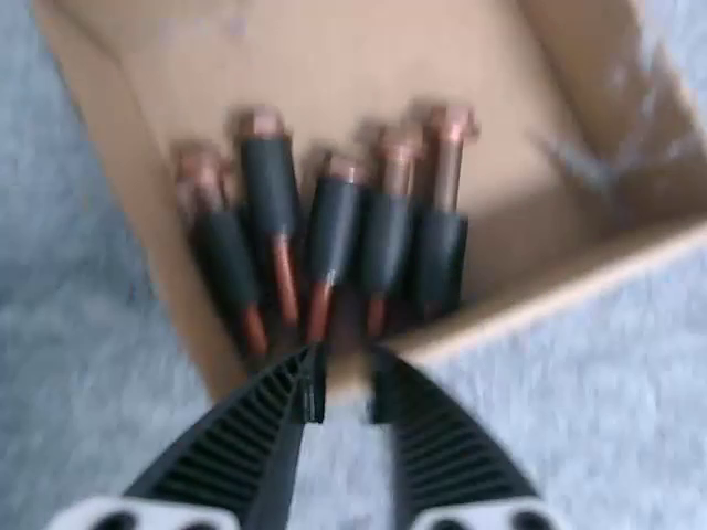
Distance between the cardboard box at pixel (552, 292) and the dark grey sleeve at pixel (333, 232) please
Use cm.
About 7.7 centimetres apart.
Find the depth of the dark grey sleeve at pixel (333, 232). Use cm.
Estimated at 17.5 centimetres.
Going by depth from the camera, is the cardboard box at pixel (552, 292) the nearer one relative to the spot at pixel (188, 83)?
Yes
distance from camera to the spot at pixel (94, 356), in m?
I'd say 0.186 metres.
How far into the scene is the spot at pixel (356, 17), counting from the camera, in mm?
Around 197 millimetres.
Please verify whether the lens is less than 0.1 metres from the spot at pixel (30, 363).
No
